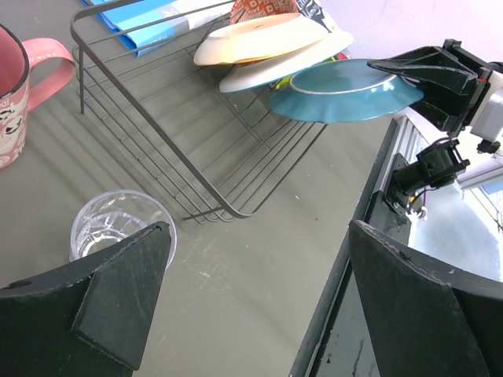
> In the approach direction, what's the distance between the fingertips and the white plate located at (248, 76), in mm? Tell me briefly.
Looks like 288 millimetres.
> Compute the distance along the gripper's forward axis from the finger tips to the rack located at (212, 151). (in mm) Tell me briefly.
252 millimetres forward.
> Is the gripper lined up with the white plate located at (248, 76) to within 50 millimetres?
no
